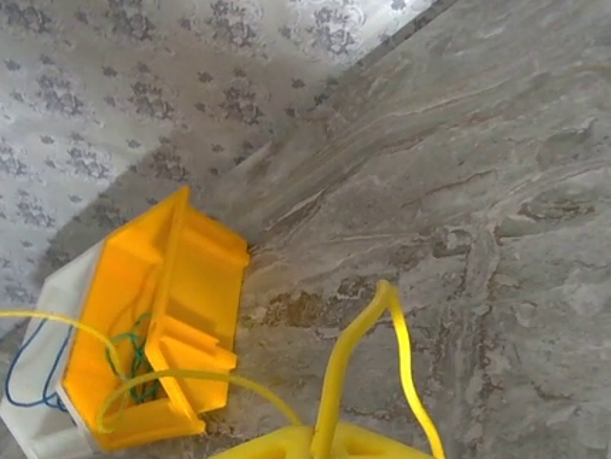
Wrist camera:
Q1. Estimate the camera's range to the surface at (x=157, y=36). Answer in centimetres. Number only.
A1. 48.9

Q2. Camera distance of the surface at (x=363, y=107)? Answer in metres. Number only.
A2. 0.461

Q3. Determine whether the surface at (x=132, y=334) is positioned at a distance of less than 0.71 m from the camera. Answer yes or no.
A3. Yes

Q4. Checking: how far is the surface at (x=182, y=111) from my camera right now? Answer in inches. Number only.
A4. 21.7

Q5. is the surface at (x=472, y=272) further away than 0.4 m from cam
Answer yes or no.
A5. No

